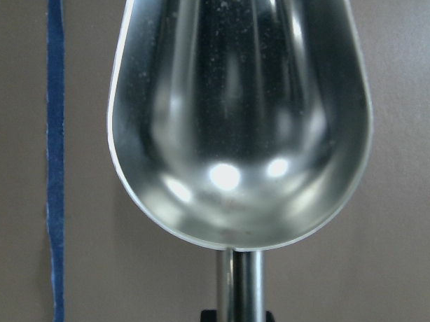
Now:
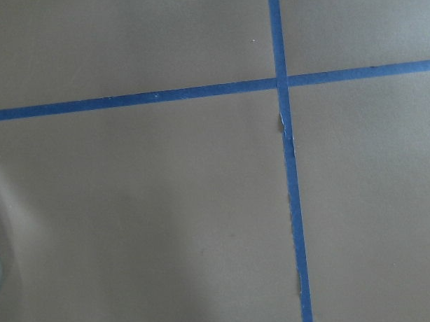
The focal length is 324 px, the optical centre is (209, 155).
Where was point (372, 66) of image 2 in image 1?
out of view
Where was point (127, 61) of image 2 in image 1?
out of view
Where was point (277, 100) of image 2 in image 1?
out of view
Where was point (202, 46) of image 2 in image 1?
out of view
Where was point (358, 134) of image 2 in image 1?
out of view
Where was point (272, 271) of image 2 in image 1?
out of view
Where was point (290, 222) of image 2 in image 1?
out of view
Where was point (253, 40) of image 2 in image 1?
out of view
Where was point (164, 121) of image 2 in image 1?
out of view
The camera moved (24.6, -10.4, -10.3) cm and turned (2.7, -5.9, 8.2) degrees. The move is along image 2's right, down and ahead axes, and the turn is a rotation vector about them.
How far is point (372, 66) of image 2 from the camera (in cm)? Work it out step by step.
Match in image 1: out of view, so can't triangulate
Depth ≈ 30.6 cm
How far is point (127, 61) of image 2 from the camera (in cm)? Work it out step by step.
Match in image 1: out of view, so can't triangulate
Depth ≈ 30.2 cm
